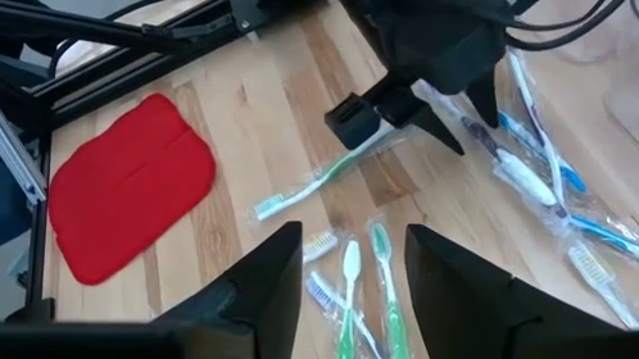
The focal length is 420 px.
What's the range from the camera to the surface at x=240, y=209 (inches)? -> 16.2 inches from the camera.
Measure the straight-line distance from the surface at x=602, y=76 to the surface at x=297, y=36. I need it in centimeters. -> It's about 31.5 centimeters.
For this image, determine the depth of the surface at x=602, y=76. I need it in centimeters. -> Around 35.7 centimeters.
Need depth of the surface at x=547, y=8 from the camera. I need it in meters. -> It's about 0.403 meters away.
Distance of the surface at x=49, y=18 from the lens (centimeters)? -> Roughly 44.1 centimeters from the viewpoint.
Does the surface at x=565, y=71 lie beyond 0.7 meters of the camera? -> no
